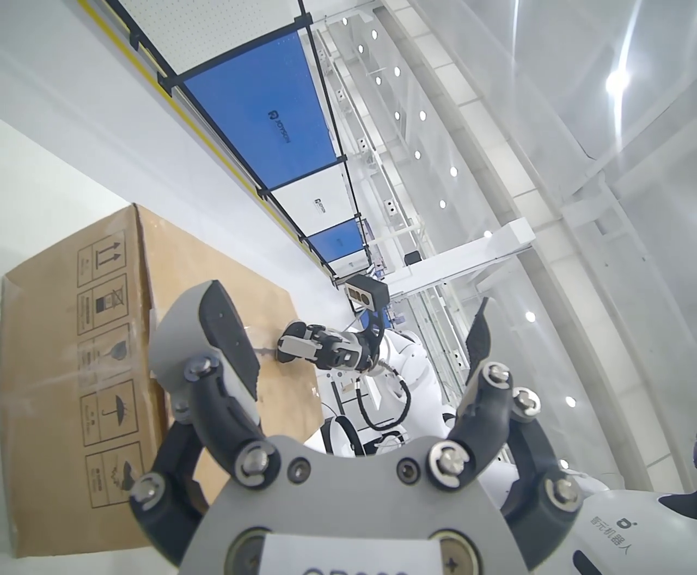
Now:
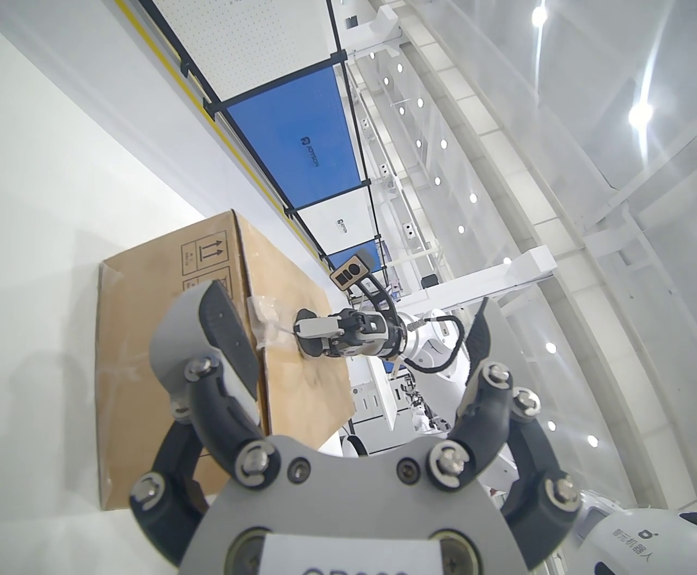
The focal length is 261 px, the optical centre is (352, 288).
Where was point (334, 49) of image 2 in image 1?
[298, 12]
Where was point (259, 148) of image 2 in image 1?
[224, 125]
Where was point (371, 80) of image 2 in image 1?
[345, 48]
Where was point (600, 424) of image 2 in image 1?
[577, 386]
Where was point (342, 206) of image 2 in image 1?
[318, 185]
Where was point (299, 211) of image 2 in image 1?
[273, 192]
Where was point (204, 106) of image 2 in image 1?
[159, 81]
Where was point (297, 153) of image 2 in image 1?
[266, 129]
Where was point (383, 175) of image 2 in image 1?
[362, 149]
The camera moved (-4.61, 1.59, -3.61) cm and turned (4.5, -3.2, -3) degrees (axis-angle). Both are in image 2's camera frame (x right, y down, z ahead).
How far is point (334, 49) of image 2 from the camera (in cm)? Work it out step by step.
In image 1: (298, 12)
Lens distortion: too large to triangulate
Depth by eye ~ 187.3 cm
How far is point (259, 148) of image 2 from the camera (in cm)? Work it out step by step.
In image 1: (224, 125)
Lens distortion: small
Corrected for the turn = (224, 125) rotated by (-4.5, 3.2, 3) degrees = (254, 150)
Shift in x = 254 - 259 = -5 px, too small to triangulate
Depth by eye ~ 248.2 cm
